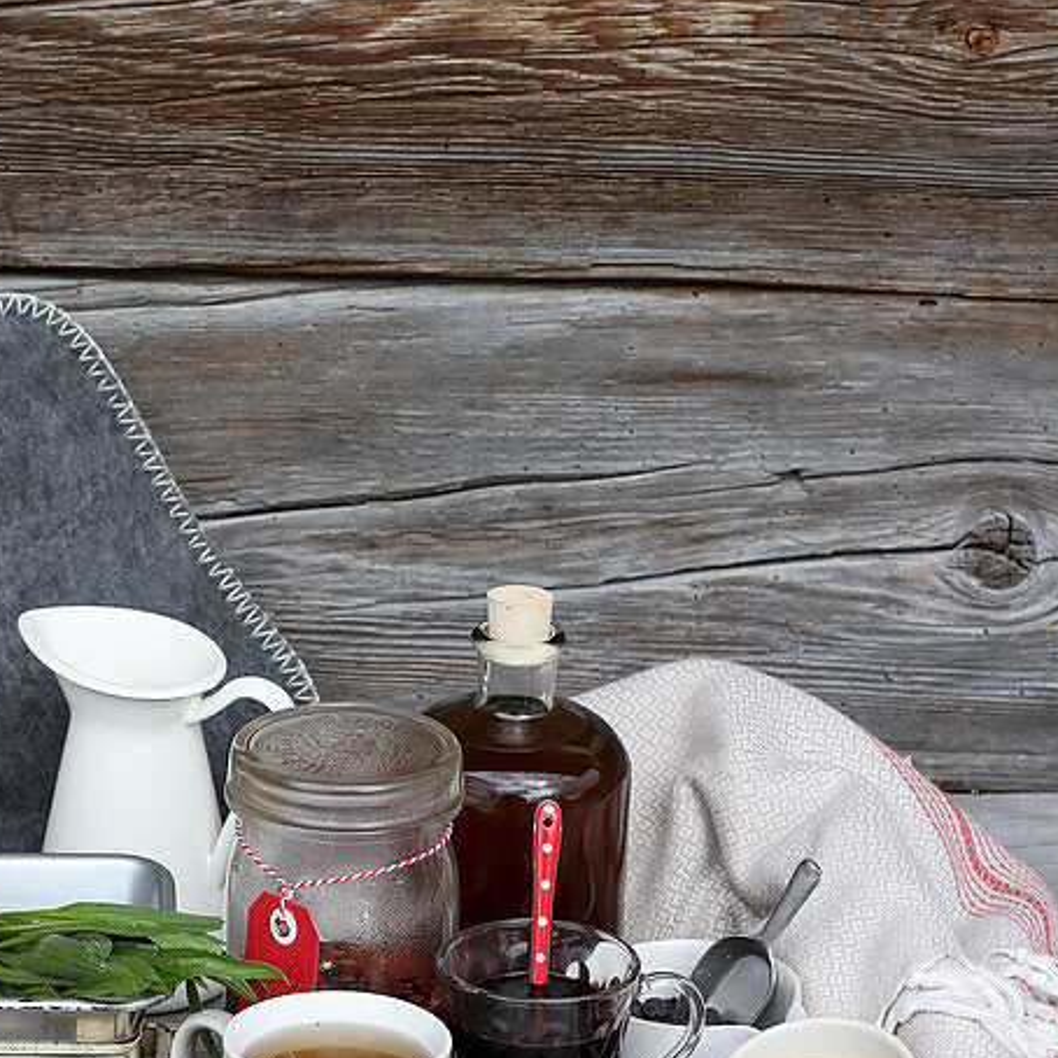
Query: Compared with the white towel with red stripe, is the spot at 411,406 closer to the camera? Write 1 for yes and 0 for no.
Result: 0
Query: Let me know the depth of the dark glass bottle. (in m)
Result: About 1.53 m
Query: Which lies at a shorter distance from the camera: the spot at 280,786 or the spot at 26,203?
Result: The spot at 280,786
